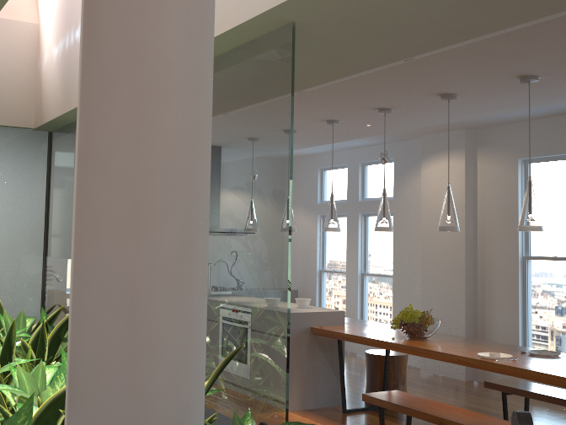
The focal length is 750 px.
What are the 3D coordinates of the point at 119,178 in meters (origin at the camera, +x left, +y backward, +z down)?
(0.37, -1.66, -0.08)

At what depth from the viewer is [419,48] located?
10.4ft

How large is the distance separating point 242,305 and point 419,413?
88.1 inches

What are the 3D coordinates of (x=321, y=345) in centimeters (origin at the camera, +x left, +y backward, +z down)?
(-33, -662, 116)

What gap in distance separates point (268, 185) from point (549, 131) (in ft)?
17.3

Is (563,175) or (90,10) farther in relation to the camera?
(563,175)

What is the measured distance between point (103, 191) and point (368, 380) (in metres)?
5.57

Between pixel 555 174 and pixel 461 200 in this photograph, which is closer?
pixel 555 174

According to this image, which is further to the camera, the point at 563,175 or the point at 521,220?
the point at 563,175

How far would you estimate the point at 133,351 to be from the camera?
1645 millimetres

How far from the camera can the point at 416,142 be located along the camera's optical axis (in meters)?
9.03

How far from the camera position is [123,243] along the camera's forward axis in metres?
1.65

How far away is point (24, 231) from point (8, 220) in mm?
147

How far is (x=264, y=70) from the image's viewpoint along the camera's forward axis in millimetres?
2961

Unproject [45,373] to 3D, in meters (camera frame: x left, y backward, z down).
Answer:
(1.03, -3.23, 0.69)

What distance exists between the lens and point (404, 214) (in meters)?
9.18

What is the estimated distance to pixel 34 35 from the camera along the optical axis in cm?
571

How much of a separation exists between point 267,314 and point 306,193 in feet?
27.0

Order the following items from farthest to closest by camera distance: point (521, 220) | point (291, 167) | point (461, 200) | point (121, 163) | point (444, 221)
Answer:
1. point (461, 200)
2. point (444, 221)
3. point (521, 220)
4. point (291, 167)
5. point (121, 163)

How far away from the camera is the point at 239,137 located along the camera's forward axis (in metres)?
3.12

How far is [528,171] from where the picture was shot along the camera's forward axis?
772 cm

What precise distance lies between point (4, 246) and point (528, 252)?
5054mm

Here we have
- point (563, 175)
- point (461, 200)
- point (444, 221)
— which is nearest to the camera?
point (444, 221)
